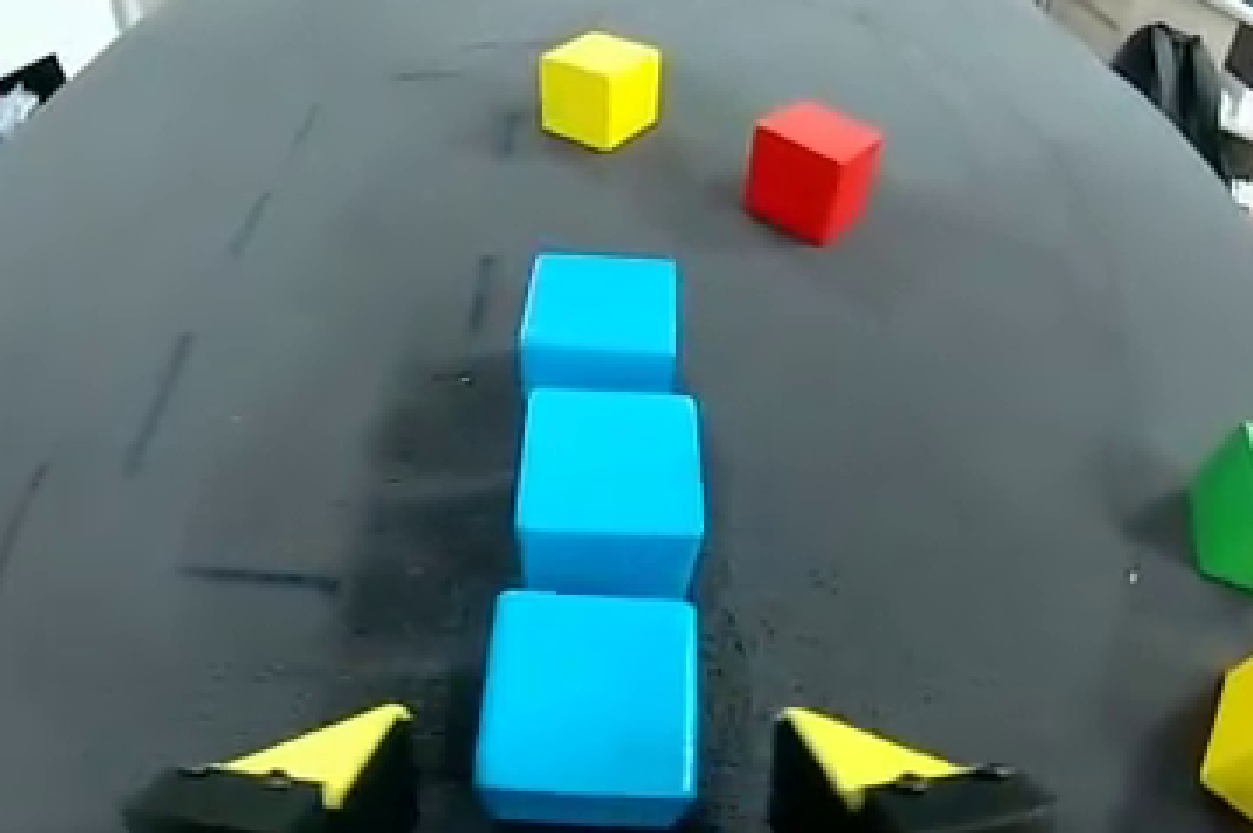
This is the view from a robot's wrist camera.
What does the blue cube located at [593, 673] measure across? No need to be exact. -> Approximately 3 cm.
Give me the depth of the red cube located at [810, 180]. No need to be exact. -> Approximately 20 cm.
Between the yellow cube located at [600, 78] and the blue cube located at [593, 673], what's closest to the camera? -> The blue cube.
